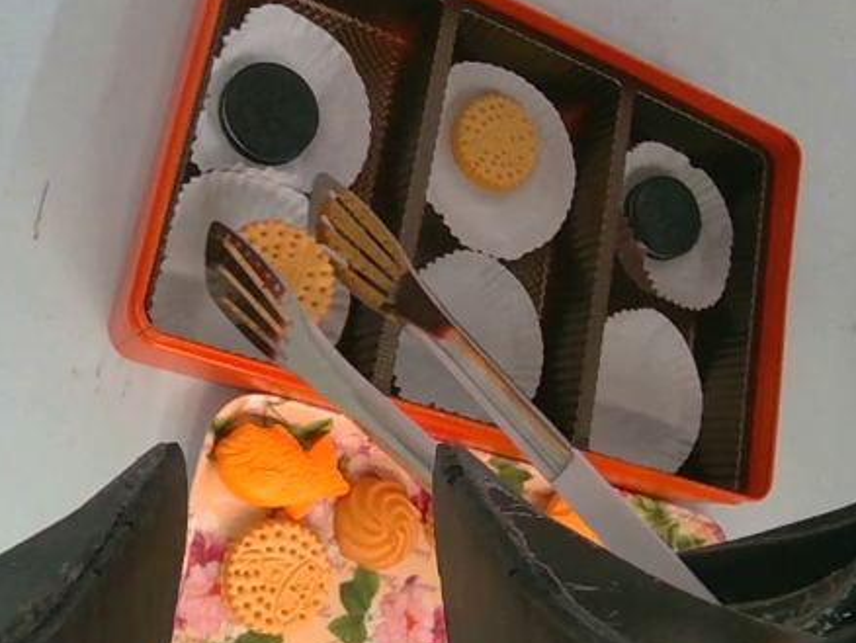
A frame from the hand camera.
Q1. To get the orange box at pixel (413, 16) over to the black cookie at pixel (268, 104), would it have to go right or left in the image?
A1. Left.

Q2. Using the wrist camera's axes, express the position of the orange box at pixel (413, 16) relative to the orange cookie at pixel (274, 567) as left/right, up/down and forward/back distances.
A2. Right: 0.063 m, up: 0.250 m, forward: 0.041 m.

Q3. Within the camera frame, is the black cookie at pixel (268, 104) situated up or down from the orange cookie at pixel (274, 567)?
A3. Up.

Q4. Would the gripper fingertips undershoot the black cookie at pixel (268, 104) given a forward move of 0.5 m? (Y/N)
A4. N.

